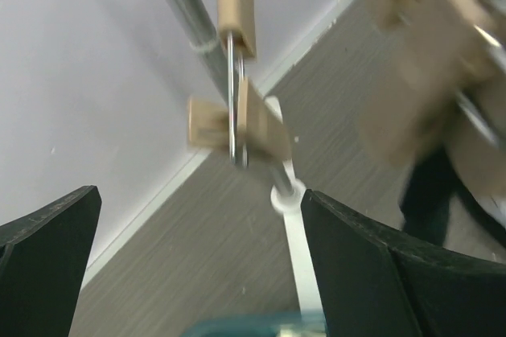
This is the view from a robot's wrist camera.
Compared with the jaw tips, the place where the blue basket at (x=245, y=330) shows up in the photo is lower.
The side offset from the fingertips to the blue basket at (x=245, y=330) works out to 54 mm to the right.
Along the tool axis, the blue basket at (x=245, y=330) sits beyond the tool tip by 27 mm.
